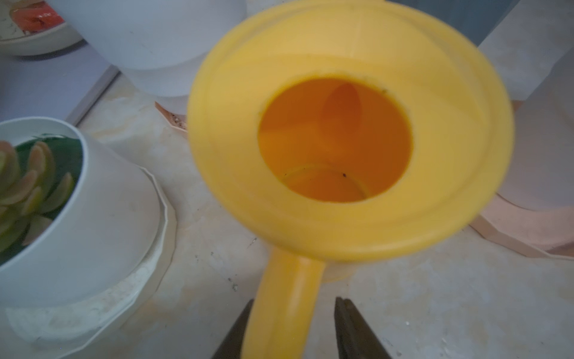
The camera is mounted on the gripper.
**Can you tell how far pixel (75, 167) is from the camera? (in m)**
0.108 m.

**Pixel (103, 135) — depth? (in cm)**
20.3 cm.

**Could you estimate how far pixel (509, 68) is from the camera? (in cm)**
23.2 cm.

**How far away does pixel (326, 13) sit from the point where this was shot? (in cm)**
6.5 cm.

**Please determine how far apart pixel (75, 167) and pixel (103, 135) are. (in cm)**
12.8 cm.

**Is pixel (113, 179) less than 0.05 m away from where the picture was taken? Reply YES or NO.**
NO.

